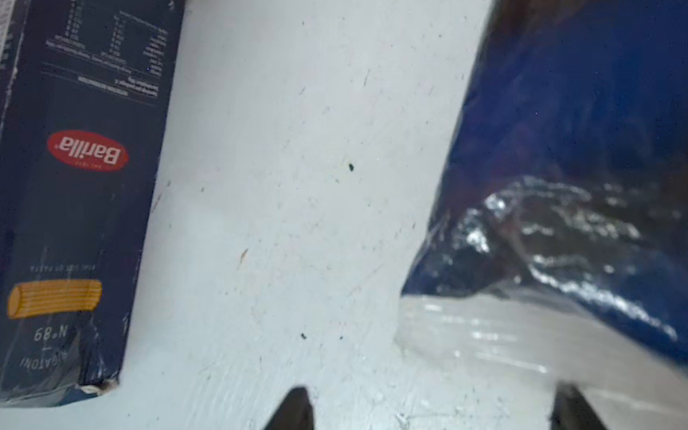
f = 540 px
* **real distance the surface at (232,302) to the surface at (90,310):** 0.071 metres
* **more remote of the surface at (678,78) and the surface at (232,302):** the surface at (232,302)
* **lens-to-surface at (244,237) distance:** 0.246 metres
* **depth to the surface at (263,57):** 0.258 metres
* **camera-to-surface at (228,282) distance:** 0.247 metres
